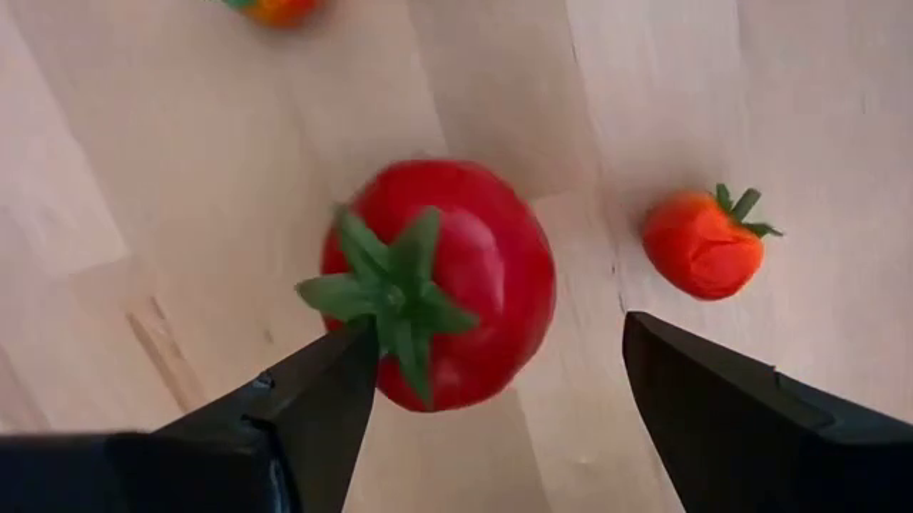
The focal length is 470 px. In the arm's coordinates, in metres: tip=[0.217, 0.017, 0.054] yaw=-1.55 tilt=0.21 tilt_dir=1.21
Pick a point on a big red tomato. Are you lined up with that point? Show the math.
Big red tomato: pixel (442, 284)
Going straight down, the gripper lands at: (502, 337)
Gap right in the image ≈ -0.014 m
Gap up in the image ≈ 0.013 m
Image right, in the arm's axes = (cos(yaw), sin(yaw)) = (cos(-1.55), sin(-1.55)) = (0.021, -1.000)
Image up, in the arm's axes = (-sin(yaw), cos(yaw)) = (1.000, 0.021)
Move = gap right × image right + gap up × image up = -0.014 × (0.021, -1.000) + 0.013 × (1.000, 0.021) = (0.013, 0.014) m
Goal = tip + move = (0.217, 0.017) + (0.013, 0.014) = (0.230, 0.031) m
Distance to move = √(0.013² + 0.014²) = 0.019 m
Lined up (within 0.02 m)? 0.019 < 0.02, so yes
